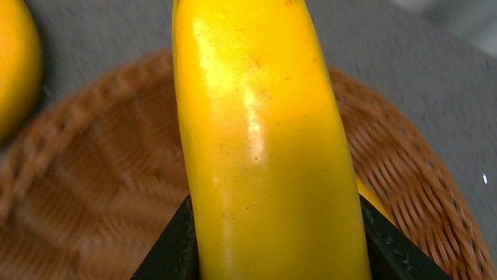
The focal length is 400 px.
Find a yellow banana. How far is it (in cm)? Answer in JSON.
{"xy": [262, 158], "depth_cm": 7.4}
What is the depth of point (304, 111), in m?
0.078
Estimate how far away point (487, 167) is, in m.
0.338
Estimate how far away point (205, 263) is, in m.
0.076
